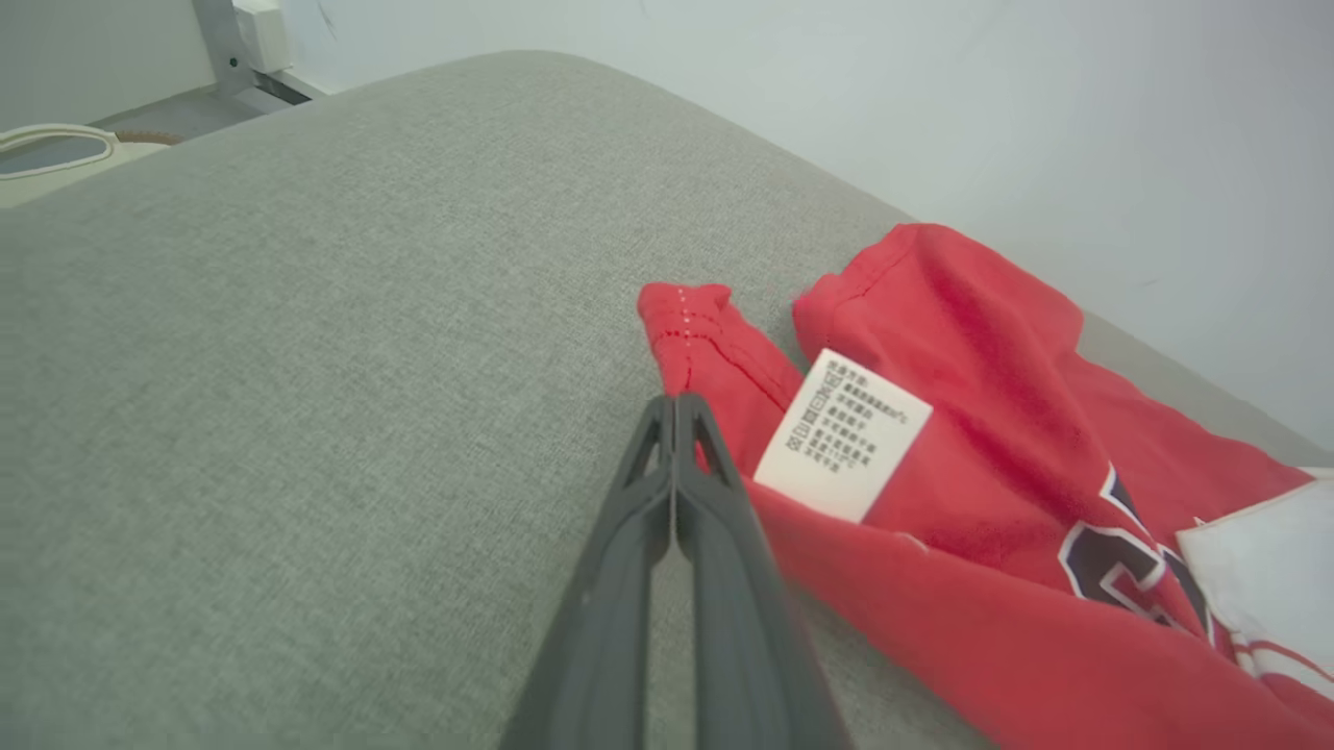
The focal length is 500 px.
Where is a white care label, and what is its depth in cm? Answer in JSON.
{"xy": [843, 436], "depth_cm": 11.3}
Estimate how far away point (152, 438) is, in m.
0.143
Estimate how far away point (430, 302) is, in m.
0.189
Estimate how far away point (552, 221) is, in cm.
23.5
